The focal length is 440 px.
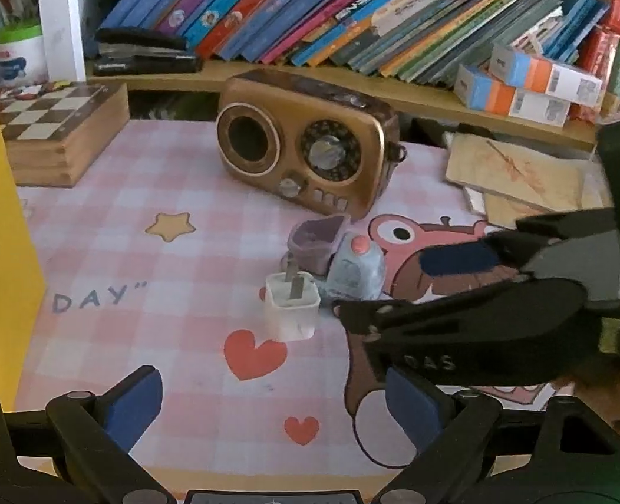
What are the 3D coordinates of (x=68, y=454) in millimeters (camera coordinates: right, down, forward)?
(-46, 39, 69)

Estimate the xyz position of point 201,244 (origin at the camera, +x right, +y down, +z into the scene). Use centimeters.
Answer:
(-7.2, -0.5, 28.9)

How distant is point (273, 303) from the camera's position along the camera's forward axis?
0.222 metres

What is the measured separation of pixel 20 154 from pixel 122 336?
20.3cm

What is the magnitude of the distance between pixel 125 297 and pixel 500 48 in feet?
1.525

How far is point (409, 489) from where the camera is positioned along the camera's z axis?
6.2 cm

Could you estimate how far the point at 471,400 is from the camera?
0.098 m

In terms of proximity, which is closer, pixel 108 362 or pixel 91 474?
pixel 91 474

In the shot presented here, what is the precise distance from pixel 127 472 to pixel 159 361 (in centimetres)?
16.1

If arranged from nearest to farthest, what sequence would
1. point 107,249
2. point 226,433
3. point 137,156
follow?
point 226,433
point 107,249
point 137,156

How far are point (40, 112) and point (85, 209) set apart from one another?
0.407ft

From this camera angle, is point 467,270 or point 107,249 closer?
point 467,270

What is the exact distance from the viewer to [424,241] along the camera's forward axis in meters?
0.321

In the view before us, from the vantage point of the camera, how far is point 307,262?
0.240m

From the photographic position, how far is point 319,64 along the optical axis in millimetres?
503

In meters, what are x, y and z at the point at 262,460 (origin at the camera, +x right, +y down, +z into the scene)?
(-0.020, 0.094, 0.183)

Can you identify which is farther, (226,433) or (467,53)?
(467,53)

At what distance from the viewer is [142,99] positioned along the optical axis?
484 mm

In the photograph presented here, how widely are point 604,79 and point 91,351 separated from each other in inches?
27.27

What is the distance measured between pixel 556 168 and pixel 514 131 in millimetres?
67

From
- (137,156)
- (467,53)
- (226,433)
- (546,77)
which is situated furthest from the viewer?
(467,53)

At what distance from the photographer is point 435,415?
0.100 metres

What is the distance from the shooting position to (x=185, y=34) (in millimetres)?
455
